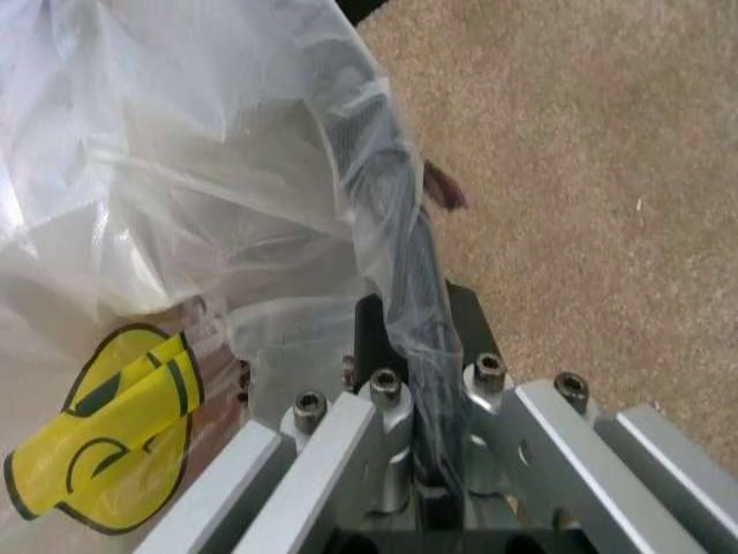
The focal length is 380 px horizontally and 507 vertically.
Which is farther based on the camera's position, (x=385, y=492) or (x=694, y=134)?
(x=694, y=134)

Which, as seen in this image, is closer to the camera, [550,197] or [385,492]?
[385,492]

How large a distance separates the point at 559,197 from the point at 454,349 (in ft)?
1.003

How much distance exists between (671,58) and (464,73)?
0.601 feet

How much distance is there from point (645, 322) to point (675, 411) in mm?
55

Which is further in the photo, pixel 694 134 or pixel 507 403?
pixel 694 134

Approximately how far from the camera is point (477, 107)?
15.21 inches

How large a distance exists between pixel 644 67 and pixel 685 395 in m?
0.220

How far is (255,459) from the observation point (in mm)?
72

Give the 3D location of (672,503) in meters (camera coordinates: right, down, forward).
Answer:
(0.053, 0.029, 0.064)

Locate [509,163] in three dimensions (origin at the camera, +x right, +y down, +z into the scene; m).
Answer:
(0.141, -0.087, 0.367)

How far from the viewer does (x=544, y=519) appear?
7.5 centimetres

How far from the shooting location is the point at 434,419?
0.090m

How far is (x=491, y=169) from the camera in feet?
1.219

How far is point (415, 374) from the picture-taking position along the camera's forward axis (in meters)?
0.095

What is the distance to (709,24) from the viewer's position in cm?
32.8

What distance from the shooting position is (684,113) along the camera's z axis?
1.061 feet

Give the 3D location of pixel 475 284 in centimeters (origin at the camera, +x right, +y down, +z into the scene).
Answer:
(10.6, 0.2, 35.9)

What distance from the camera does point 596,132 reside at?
13.59 inches

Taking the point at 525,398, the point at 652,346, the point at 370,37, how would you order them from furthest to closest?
the point at 370,37, the point at 652,346, the point at 525,398

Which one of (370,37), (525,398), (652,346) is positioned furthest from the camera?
(370,37)

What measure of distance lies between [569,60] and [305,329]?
0.353 meters
